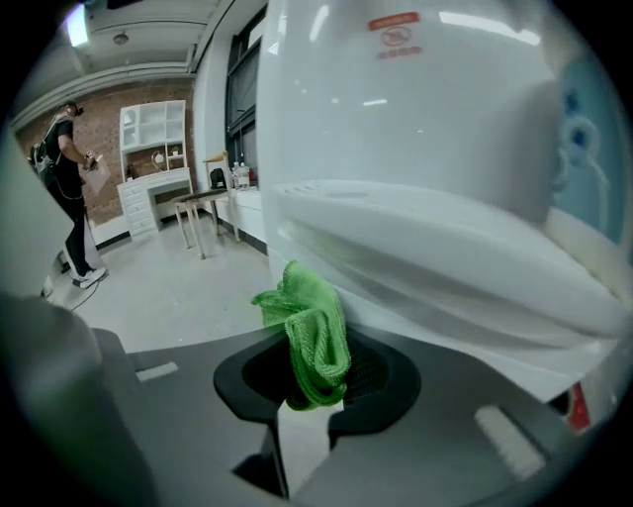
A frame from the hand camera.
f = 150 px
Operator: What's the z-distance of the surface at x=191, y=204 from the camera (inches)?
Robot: 28.2 inches
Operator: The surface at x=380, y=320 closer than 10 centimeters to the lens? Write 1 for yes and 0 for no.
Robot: 1
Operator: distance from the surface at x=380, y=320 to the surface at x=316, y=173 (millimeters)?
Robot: 105 millimeters
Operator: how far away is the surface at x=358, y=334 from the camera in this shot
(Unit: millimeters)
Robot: 84 millimeters
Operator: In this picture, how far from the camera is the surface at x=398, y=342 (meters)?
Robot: 0.071 meters
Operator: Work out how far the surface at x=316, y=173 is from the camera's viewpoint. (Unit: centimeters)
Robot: 9.9 centimeters
